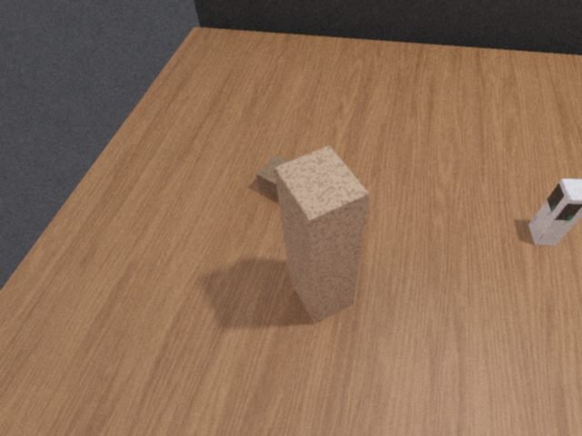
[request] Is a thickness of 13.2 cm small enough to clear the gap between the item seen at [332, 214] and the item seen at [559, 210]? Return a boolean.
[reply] True
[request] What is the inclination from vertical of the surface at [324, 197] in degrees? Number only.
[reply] 90
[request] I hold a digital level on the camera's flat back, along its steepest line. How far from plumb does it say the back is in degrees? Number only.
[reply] 54
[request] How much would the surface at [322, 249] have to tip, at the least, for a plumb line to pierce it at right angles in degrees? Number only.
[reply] 90
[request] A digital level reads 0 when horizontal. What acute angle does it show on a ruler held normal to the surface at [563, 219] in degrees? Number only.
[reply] 0
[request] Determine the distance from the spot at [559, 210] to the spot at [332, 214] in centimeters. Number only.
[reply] 25.4
